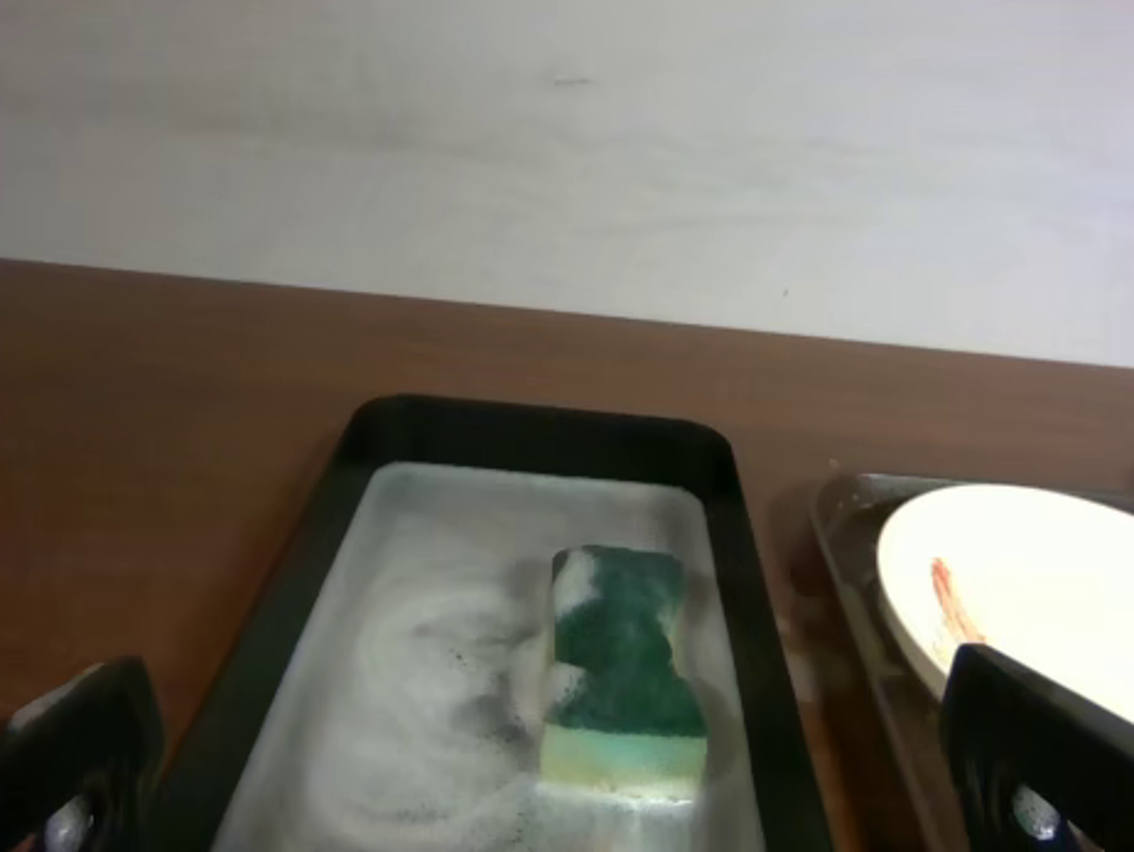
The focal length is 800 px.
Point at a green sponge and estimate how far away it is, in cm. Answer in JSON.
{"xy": [622, 745], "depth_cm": 25.5}
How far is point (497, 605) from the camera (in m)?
0.34
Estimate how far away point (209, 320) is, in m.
0.57
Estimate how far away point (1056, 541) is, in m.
0.40
